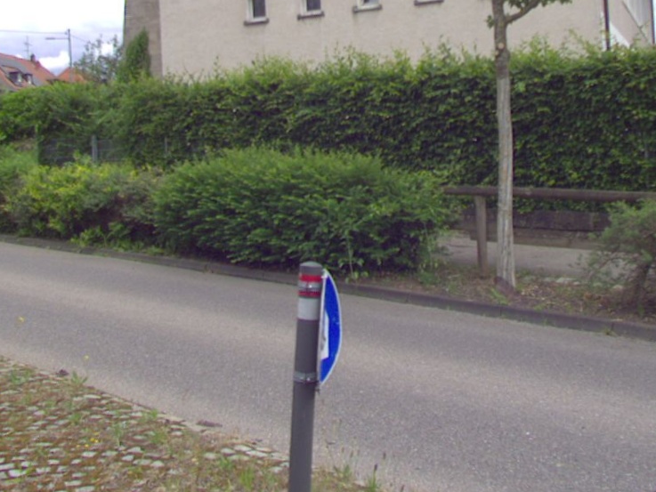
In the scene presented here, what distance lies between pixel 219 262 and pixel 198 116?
6.13 metres

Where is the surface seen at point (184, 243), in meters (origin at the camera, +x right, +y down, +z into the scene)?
(-1.74, -0.04, 10.84)

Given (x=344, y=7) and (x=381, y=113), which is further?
(x=344, y=7)

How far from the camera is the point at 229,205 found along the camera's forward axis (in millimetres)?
10131

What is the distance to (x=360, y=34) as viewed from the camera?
22.4 metres

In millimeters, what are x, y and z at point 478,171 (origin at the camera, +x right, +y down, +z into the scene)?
(2087, -1008, 12371)

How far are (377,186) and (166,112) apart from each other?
8.69 m

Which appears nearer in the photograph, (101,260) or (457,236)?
(457,236)

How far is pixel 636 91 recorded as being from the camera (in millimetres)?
10761

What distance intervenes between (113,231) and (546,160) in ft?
19.1

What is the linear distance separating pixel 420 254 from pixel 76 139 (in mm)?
12380

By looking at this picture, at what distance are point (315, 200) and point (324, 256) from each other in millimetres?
578

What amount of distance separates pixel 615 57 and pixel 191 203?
5.57 meters

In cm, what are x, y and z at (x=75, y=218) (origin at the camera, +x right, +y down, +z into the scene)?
(-359, -38, 1257)

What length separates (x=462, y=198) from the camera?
9.10m

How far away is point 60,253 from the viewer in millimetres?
12779

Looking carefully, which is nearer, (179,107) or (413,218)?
(413,218)

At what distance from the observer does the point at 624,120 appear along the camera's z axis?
10.9 meters

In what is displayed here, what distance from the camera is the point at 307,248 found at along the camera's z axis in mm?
9200

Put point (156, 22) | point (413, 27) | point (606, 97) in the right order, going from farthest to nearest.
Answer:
point (156, 22) > point (413, 27) > point (606, 97)

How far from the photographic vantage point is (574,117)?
1134 centimetres

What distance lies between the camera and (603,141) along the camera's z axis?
11154mm

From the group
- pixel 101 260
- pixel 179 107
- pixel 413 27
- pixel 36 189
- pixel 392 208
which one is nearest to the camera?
pixel 392 208
